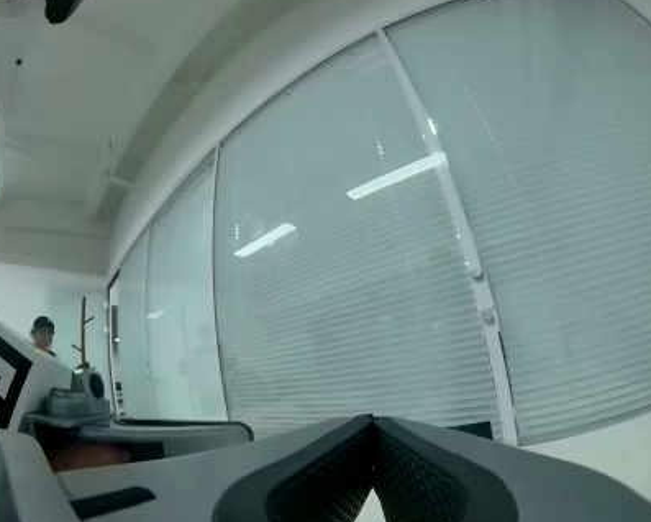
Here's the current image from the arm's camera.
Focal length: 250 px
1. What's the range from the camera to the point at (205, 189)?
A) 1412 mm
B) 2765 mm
A
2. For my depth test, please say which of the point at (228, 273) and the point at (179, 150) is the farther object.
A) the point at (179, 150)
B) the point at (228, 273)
A
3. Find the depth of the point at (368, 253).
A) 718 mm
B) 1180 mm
A
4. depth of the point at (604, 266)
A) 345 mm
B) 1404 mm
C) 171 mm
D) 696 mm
A
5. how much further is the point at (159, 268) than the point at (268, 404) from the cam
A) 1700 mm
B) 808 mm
B
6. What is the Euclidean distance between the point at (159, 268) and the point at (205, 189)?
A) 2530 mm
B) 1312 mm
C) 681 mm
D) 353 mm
C
